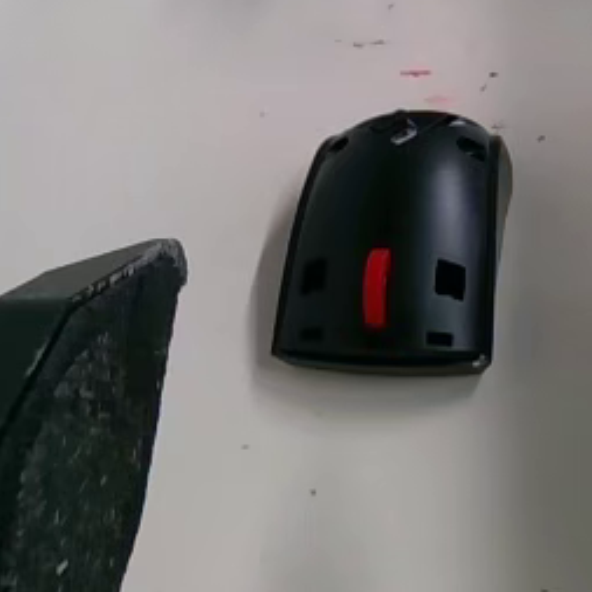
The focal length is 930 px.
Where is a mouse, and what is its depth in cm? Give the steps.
Pixel: (396, 232)
Edges: (293, 229), (499, 254)
Apparent size = √((499 − 293)² + (254 − 229)²) = 208 px
Real size ≈ 5.7 cm
Distance = focal length × real size / apparent size = 930 × 5.7 / 208 = 25.5 cm
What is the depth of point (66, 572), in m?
0.07
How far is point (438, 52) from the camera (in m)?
0.35
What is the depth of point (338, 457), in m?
0.22
